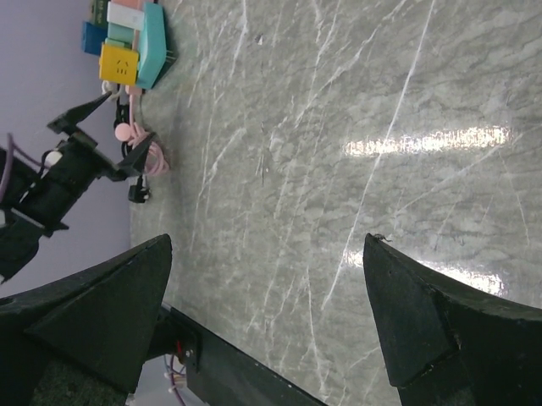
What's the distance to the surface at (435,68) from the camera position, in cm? 25.6 cm
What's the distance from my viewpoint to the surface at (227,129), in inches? 18.5 in
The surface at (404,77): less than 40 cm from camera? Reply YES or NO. YES
